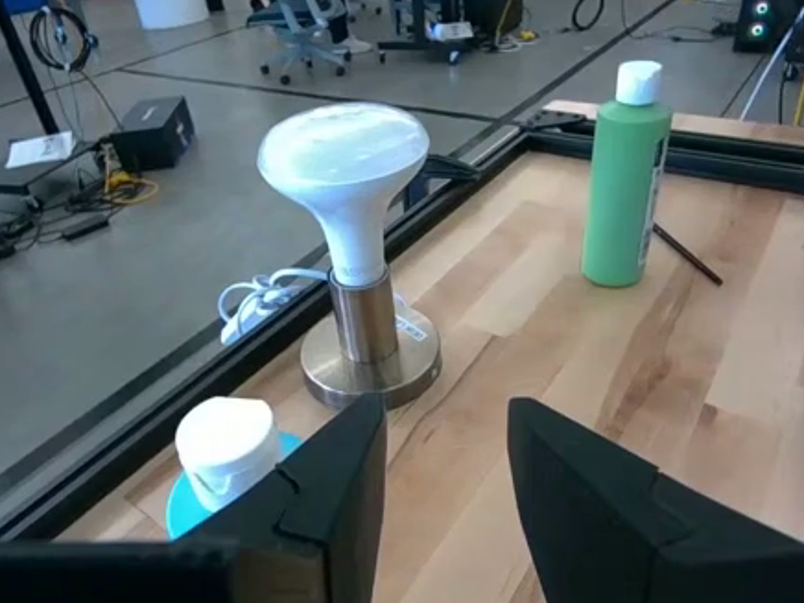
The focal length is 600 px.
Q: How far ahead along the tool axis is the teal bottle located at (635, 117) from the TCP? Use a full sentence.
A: Counting only the direction the gripper points, the teal bottle located at (635, 117) is ahead of the jaw tips by 32 cm.
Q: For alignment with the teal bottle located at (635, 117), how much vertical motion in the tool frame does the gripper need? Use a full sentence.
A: The TCP, moving up or down in the tool frame to center on the teal bottle located at (635, 117), needs to go 4 cm up.
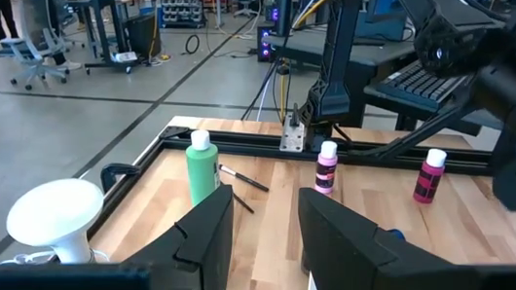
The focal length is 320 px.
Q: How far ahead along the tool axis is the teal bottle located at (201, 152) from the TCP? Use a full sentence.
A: Counting only the direction the gripper points, the teal bottle located at (201, 152) is ahead of the jaw tips by 35 cm.
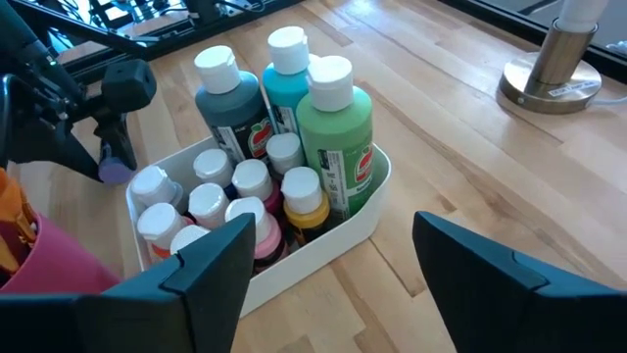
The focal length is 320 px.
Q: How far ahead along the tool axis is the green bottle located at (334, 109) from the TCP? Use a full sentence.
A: Counting only the direction the gripper points, the green bottle located at (334, 109) is ahead of the jaw tips by 10 cm.
